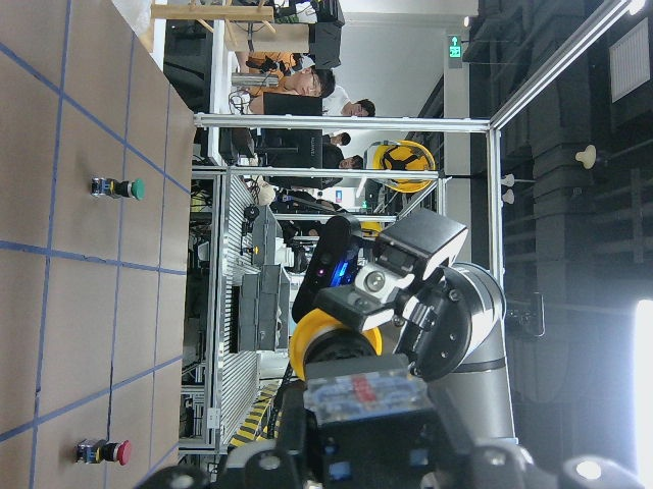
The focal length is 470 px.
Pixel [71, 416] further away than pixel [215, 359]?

nope

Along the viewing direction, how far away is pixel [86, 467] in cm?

81.0 cm

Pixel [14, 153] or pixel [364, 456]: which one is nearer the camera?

pixel [364, 456]

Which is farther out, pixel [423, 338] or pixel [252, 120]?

pixel [252, 120]

